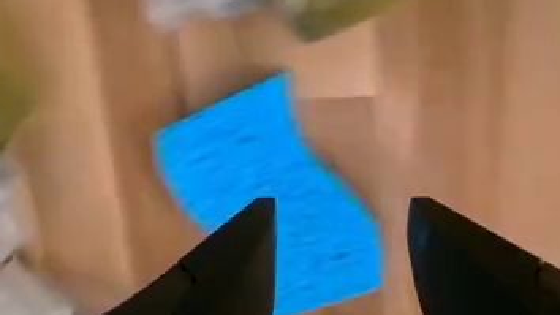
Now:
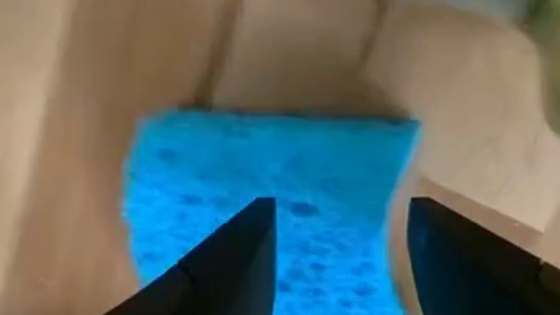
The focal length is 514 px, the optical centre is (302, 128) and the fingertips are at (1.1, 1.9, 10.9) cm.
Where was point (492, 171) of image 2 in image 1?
[335, 77]
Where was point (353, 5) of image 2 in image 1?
[225, 33]
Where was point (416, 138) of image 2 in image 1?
[288, 77]
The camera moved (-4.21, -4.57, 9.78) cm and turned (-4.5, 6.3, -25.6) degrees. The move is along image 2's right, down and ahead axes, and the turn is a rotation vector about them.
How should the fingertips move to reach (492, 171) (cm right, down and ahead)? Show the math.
Same point in image 1: (335, 77)
Lens distortion: small
Corrected for the turn = (335, 77) rotated by (4.5, -6.3, 25.6) degrees = (308, 44)
Parallax in x = 308 - 492 = -184 px
Pixels from centre = 308 - 302 = 6 px
Depth = (focal length × move right - pixels from centre × move ahead) / parallax = (514 × (-4.21) - 6 × 9.78) / (-184) = (-2163.94 - 58.68) / (-184) = -2222.62 / (-184) = 12.1 cm
Right of the camera = (x - centre x) × depth / focal length = (492 - 302) × 12.1 / 514 = 4.5 cm
Down from the camera = (y - centre y) × depth / focal length = (171 - 128) × 12.1 / 514 = 1.0 cm
Offset = (right, down, depth) - fingertips = (4.5, 1.0, 12.1) - (1.1, 1.9, 10.9) = (3.4, -0.9, 1.2) cm
Is that point where the fingertips would close? maybe
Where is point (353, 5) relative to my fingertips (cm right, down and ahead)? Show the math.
Same point in image 1: (225, 33)
Lens distortion: small
Corrected for the turn = (225, 33) rotated by (4.5, -6.3, 25.6) degrees = (226, -48)
Parallax in x = 226 - 353 = -127 px
Pixels from centre = 226 - 302 = -76 px
Depth = (focal length × move right - pixels from centre × move ahead) / parallax = (514 × (-4.21) - (-76) × 9.78) / (-127) = (-2163.94 - (-743.28)) / (-127) = -1420.66 / (-127) = 11.2 cm
Right of the camera = (x - centre x) × depth / focal length = (353 - 302) × 11.2 / 514 = 1.1 cm
Down from the camera = (y - centre y) × depth / focal length = (5 - 128) × 11.2 / 514 = -2.7 cm
Offset = (right, down, depth) - fingertips = (1.1, -2.7, 11.2) - (1.1, 1.9, 10.9) = (0.0, -4.6, 0.3) cm
Is that point where the fingertips would close? no
